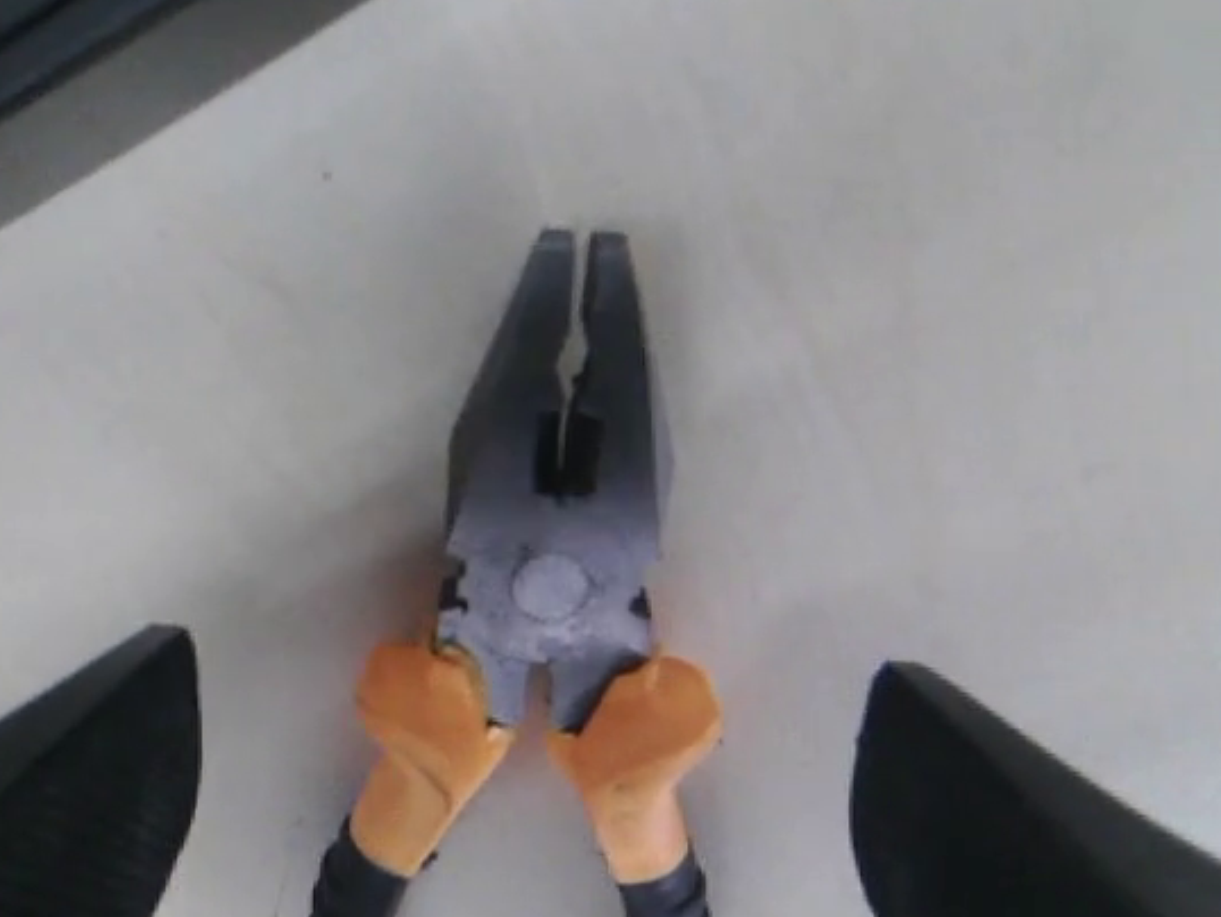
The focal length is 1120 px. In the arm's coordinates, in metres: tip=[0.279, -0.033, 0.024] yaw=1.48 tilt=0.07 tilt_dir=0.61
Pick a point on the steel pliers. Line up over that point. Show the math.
Steel pliers: at (557, 518)
Where the gripper would land: (513, 664)
Offset right in the image ≈ 0.005 m
Offset up in the image ≈ 0.020 m
Image right, in the arm's axes = (cos(yaw), sin(yaw)) = (cos(1.48), sin(1.48)) = (0.091, 0.996)
Image up, in the arm's axes = (-sin(yaw), cos(yaw)) = (-0.996, 0.091)
Move = offset right × image right + offset up × image up = 0.005 × (0.091, 0.996) + 0.020 × (-0.996, 0.091) = (-0.019, 0.007) m
New position = tip + move = (0.279, -0.033) + (-0.019, 0.007) = (0.260, -0.026) m
Distance to move = √((-0.019)² + 0.007²) = 0.02025 m
Lined up before the move (within 0.02 m)? 0.02025 ≥ 0.02, so no
